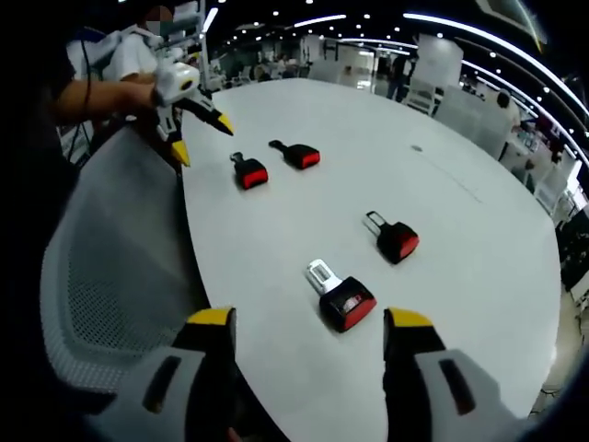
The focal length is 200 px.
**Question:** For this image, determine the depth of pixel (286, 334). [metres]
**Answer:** Estimated at 0.185 m.

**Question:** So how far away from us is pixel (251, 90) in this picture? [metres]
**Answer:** That's 1.079 m.

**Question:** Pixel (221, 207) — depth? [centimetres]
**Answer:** That's 31.1 cm.

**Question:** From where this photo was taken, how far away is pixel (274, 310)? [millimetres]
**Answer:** Pixel (274, 310) sits about 203 mm away.

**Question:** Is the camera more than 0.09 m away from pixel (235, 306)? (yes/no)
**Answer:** yes

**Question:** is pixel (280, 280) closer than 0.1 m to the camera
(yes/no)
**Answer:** no

